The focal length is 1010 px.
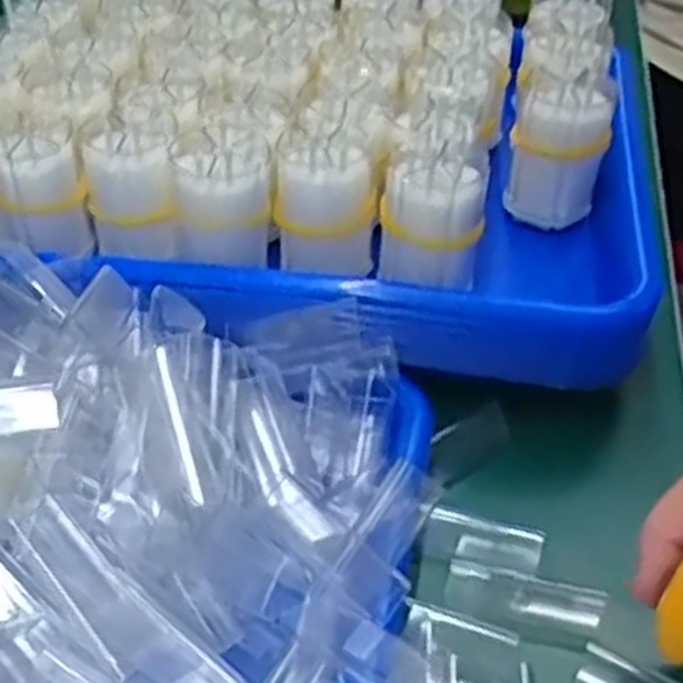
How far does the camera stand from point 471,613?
345 millimetres

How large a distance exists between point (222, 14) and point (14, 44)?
104mm

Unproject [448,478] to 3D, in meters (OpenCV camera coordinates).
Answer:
(0.041, 0.053, 0.391)

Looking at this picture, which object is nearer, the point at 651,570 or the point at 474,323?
the point at 651,570

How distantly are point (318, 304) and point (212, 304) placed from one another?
0.042 meters

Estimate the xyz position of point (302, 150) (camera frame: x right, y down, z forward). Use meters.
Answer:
(-0.016, -0.077, 0.415)

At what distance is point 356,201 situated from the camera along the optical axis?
410 millimetres

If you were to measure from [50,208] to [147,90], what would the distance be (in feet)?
0.234

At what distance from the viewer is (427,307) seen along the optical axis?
400 mm

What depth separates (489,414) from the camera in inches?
16.17

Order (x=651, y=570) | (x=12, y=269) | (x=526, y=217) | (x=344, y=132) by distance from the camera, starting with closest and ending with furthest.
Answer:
(x=651, y=570)
(x=12, y=269)
(x=344, y=132)
(x=526, y=217)

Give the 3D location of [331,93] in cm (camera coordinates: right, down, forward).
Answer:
(-0.5, -10.8, 44.7)

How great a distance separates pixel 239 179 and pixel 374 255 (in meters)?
0.073

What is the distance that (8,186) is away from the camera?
1.342 feet

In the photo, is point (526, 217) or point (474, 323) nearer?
point (474, 323)

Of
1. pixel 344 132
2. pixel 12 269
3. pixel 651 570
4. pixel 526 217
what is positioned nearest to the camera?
pixel 651 570

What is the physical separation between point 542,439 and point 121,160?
20.4 cm

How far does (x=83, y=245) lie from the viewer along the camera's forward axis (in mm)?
437

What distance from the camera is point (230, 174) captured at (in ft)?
1.314

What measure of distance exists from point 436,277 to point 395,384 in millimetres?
50

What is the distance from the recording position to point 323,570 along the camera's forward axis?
0.316 m

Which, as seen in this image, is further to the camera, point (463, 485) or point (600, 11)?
point (600, 11)

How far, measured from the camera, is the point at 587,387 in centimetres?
41.4
